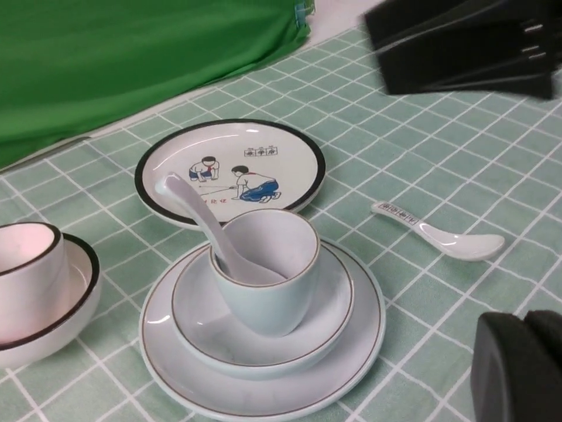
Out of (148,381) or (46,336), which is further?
(148,381)

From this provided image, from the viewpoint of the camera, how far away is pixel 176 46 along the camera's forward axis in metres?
0.681

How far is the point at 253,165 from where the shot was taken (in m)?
0.565

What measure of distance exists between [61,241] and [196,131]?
0.845 feet

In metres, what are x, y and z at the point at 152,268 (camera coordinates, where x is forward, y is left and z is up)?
(0.459, 0.109, -0.049)

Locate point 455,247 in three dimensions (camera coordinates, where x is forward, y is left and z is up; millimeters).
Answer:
(450, -151, -32)

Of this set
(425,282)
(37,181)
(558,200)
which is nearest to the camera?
(425,282)

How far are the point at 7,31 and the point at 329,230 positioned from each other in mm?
370

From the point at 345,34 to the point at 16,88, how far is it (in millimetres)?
506

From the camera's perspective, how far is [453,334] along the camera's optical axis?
15.46 inches

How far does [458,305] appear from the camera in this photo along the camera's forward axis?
0.415m

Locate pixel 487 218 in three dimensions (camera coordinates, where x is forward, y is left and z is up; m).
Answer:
(0.497, -0.198, -0.007)

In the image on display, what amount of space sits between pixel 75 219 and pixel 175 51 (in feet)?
0.909

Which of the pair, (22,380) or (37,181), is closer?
(22,380)

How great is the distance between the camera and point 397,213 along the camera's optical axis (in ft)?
1.616

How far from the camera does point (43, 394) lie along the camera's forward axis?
1.207 ft

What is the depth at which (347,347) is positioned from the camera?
371mm

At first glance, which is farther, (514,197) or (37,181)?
(37,181)

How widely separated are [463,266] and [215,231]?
231 mm

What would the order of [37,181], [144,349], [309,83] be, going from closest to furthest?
[144,349], [37,181], [309,83]

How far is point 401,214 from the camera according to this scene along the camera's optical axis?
49.1cm

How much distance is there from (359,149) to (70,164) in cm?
31.4

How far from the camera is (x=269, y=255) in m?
0.379
